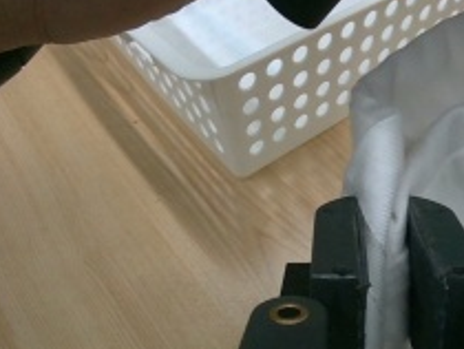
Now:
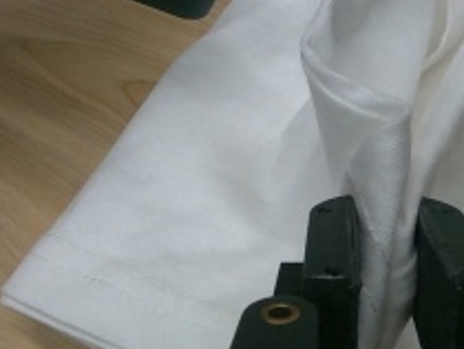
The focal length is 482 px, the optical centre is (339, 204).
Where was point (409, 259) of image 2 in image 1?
moved
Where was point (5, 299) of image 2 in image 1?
out of view
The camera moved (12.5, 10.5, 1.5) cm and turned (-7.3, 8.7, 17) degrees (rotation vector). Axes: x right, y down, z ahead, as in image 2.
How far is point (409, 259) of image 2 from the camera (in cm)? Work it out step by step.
In image 1: it moved, so can't triangulate
Estimated depth ≈ 9.6 cm
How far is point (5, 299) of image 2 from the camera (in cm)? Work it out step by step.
In image 1: out of view, so can't triangulate
Estimated depth ≈ 15.8 cm
